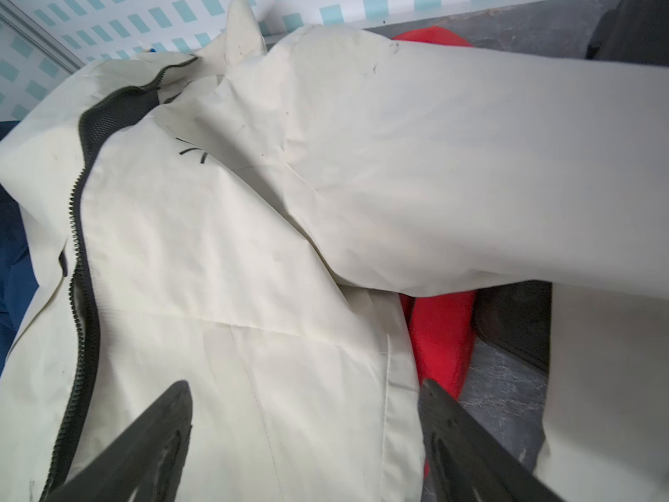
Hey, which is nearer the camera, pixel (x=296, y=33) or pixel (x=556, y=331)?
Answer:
pixel (x=556, y=331)
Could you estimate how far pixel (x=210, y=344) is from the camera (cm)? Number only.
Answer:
21.1
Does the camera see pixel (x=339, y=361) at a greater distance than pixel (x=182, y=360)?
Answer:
No.
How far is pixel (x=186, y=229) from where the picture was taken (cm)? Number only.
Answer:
21.5
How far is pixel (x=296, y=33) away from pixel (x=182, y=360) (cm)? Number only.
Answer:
28.1
